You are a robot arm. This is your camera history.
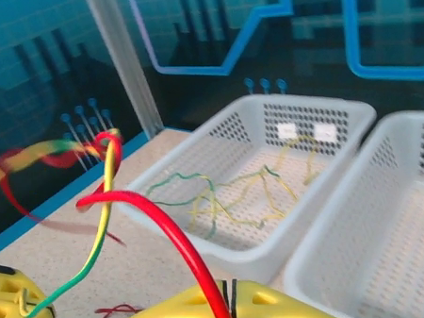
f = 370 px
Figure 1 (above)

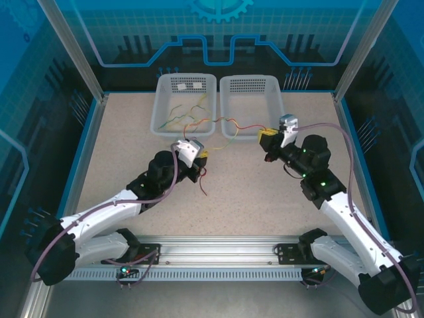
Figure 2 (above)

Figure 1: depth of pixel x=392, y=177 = 499 mm
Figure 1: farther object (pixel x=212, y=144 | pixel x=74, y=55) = pixel x=74, y=55
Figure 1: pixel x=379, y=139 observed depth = 480 mm
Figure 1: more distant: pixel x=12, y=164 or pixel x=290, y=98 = pixel x=12, y=164
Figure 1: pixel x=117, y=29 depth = 859 mm
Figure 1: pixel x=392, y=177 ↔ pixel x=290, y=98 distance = 227 mm
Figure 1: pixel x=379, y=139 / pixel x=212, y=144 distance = 281 mm
